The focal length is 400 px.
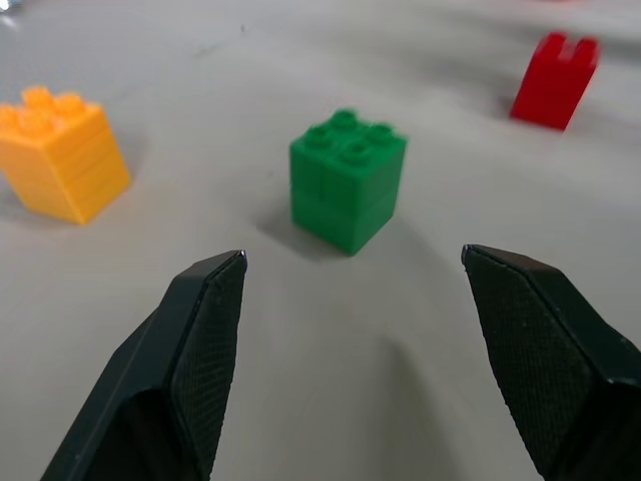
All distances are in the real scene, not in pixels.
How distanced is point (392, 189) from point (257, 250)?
0.183ft

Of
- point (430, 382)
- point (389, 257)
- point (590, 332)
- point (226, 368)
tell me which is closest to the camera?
point (590, 332)

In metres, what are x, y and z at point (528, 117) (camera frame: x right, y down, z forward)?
(0.114, -0.067, 0.214)

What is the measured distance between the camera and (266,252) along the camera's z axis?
0.499 ft

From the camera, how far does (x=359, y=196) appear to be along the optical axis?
0.128 meters

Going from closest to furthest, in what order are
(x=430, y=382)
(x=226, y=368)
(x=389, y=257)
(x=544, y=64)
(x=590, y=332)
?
(x=590, y=332)
(x=226, y=368)
(x=430, y=382)
(x=389, y=257)
(x=544, y=64)

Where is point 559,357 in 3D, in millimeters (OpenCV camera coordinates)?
(38, 19, 63)

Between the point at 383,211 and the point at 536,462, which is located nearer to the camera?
the point at 536,462

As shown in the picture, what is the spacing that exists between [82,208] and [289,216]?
86 mm

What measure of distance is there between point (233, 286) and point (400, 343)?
0.186ft

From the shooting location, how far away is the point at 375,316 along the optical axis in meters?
0.129

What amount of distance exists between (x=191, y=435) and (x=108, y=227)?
0.129m

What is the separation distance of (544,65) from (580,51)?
2.0cm

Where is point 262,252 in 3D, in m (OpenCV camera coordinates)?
(-0.022, 0.004, 0.152)

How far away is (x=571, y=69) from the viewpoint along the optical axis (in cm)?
19.3

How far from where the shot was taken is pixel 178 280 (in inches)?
3.01

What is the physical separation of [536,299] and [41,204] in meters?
0.181

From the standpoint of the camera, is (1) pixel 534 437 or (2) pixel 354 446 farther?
(2) pixel 354 446

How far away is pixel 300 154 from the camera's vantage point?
0.432 feet

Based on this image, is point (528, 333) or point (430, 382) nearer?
point (528, 333)

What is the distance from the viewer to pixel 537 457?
68 millimetres

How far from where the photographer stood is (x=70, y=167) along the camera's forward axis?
0.494ft

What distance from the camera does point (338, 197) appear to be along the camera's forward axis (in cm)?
13.3
